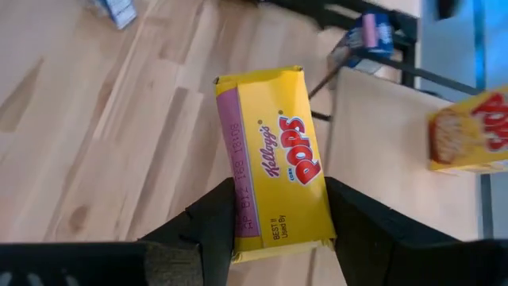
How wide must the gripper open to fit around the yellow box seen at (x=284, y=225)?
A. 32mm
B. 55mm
A. 32mm
